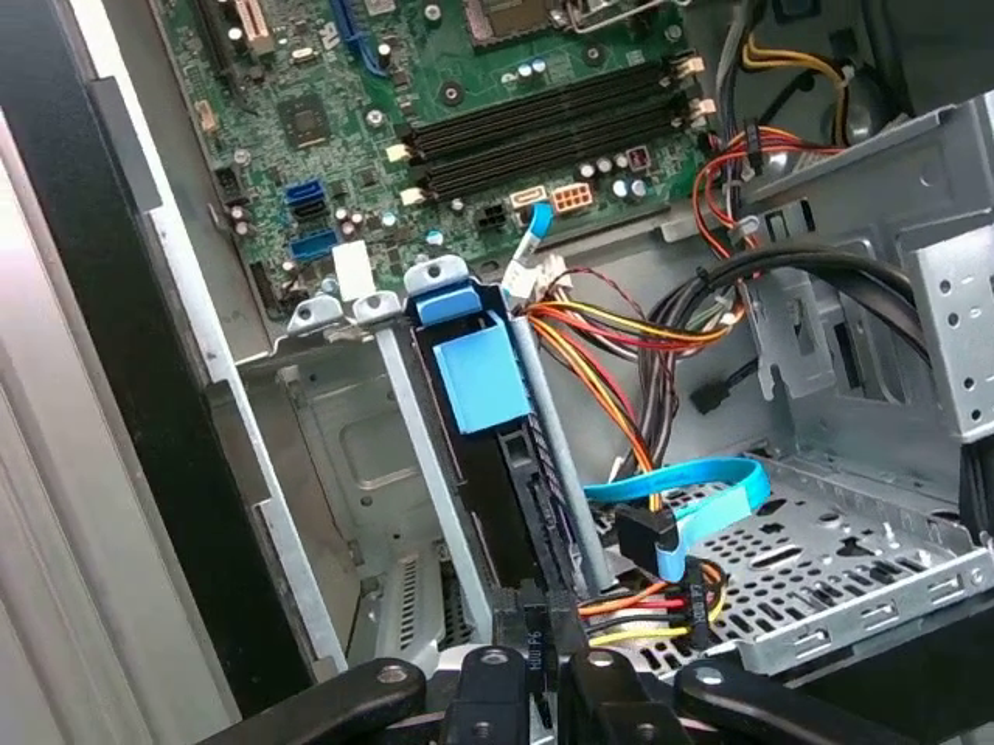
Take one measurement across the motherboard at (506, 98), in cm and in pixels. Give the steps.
Actual span ≈ 23.7 cm
Edges: (210, 160), (697, 59)
Span in pixels = √((697 − 210)² + (160 − 59)²) = 497 px
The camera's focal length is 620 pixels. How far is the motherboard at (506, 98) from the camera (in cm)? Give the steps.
Distance = focal length × actual span ÷ span in pixels = 620 × 23.7 ÷ 497 = 29.6 cm
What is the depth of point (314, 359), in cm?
31.2
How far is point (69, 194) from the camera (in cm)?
13.8
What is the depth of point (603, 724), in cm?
8.7
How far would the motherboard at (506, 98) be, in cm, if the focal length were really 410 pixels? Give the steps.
Distance = focal length × actual span ÷ span in pixels = 410 × 23.7 ÷ 497 = 19.6 cm
